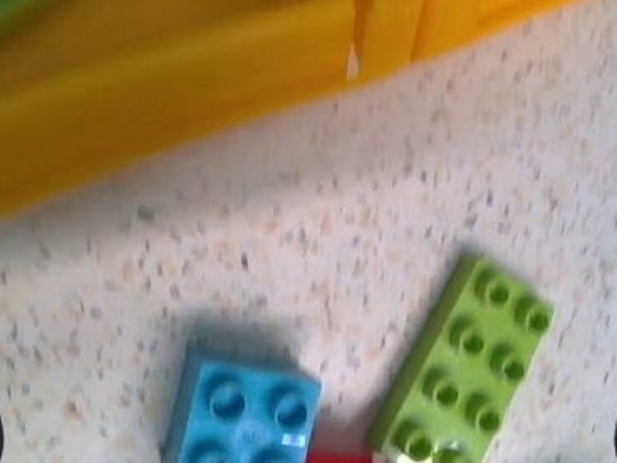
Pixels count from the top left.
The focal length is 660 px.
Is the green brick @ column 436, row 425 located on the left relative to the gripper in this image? no
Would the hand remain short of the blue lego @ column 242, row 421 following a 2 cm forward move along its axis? yes
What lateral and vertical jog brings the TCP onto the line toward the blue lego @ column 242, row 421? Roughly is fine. 2 cm to the left, 5 cm down
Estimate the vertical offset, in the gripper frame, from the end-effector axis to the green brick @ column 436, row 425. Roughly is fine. 7 cm down
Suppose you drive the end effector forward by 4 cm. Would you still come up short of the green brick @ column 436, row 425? yes
